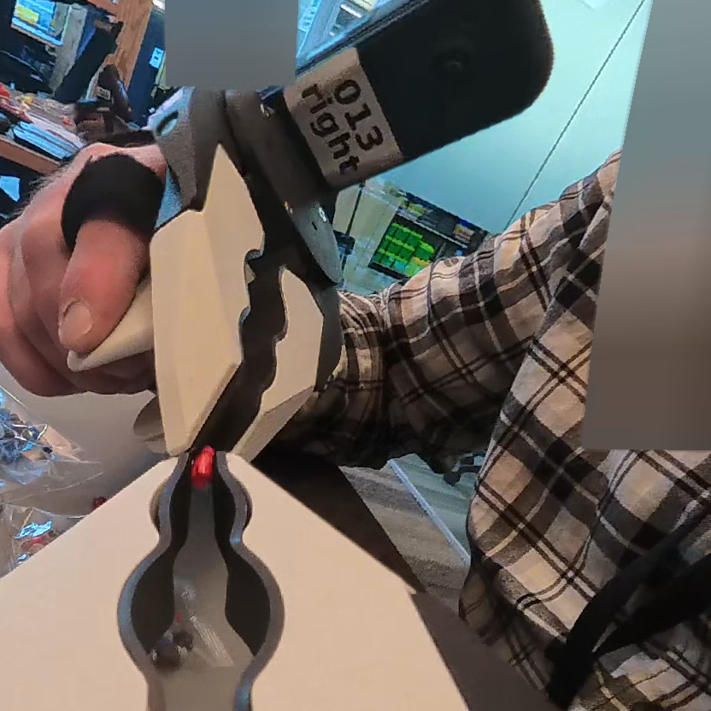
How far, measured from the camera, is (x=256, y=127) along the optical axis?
0.239 m

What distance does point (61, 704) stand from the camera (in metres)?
0.065

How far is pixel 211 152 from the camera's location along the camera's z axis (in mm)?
206

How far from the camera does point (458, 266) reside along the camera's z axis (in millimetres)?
488

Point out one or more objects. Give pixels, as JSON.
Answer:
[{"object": "red pin", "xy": [202, 467]}]

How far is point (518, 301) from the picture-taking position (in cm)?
44.9

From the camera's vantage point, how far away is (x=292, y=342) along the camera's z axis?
0.687ft

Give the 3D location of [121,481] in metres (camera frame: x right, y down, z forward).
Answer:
(-0.130, 0.069, 0.361)

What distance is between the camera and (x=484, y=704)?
7.6 cm

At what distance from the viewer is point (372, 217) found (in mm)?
5297
